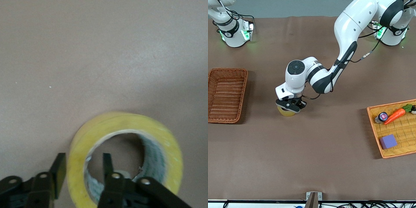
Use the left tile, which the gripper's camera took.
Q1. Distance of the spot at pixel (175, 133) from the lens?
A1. Relative to the camera, the spot at pixel (175, 133) sits at a depth of 0.221 m.

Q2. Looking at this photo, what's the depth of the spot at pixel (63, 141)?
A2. The range from the camera to the spot at pixel (63, 141) is 0.202 m.

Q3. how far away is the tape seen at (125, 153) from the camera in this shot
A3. The distance between the lens and the tape seen at (125, 153) is 0.212 m.

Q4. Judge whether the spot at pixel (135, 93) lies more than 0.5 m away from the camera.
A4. Nope

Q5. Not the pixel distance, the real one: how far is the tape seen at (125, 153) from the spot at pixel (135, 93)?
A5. The tape seen at (125, 153) and the spot at pixel (135, 93) are 0.076 m apart.

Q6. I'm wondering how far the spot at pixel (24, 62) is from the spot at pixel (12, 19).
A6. Straight-line distance, the spot at pixel (12, 19) to the spot at pixel (24, 62): 0.055 m.

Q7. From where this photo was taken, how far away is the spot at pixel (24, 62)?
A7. The spot at pixel (24, 62) appears at a camera distance of 0.197 m.

